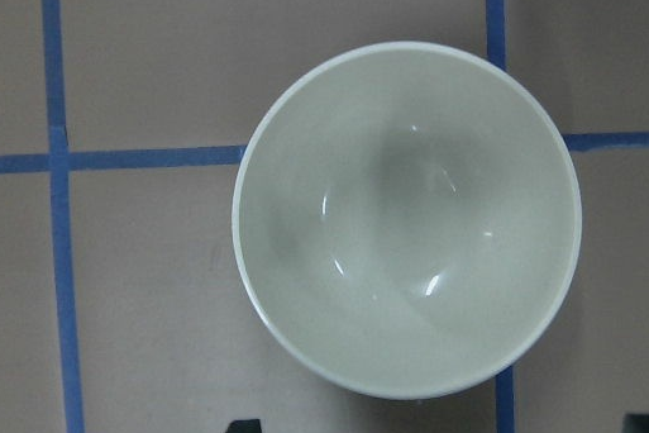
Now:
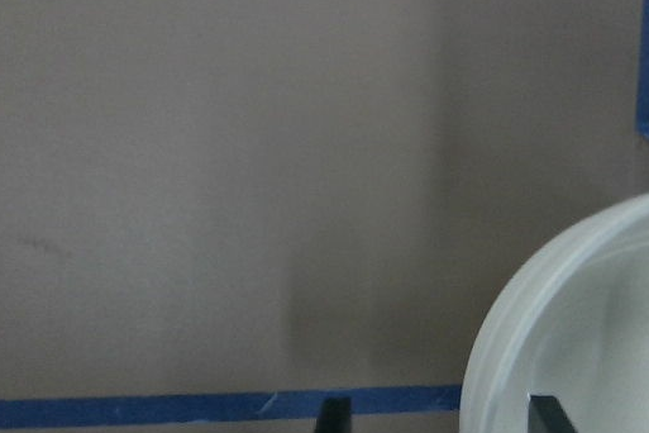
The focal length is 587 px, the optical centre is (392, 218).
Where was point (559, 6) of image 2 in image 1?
out of view
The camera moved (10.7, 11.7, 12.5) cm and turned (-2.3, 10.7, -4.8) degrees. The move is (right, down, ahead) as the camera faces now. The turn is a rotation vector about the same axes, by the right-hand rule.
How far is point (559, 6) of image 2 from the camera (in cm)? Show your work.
In image 1: out of view, so can't triangulate
Estimated depth ~ 23.3 cm
